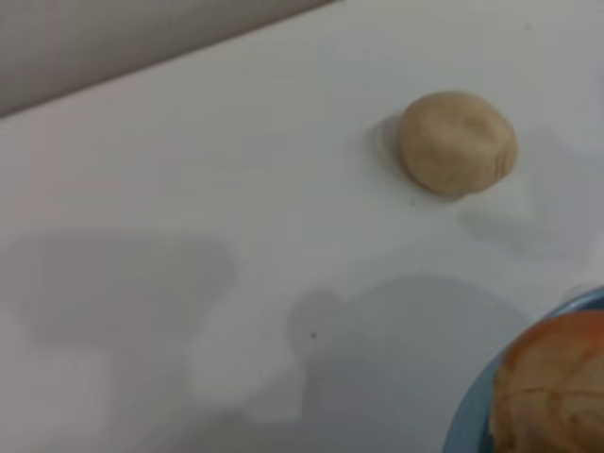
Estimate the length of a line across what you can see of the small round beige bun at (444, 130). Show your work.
Actual size ≈ 5.9 cm
Opposite edges: (423, 97), (483, 190)
Apparent size = √((483 - 423)² + (190 - 97)²) = 111 px
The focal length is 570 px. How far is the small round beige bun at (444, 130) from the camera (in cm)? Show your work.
Distance from the camera = focal length × actual size / apparent size = 570 × 5.9 / 111 = 30.3 cm
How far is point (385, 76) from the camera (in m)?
0.362
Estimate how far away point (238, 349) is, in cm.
26.1
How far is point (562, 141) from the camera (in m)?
0.369
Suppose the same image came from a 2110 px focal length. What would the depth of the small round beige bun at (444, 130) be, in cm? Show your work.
Distance from the camera = focal length × actual size / apparent size = 2110 × 5.9 / 111 = 112.2 cm
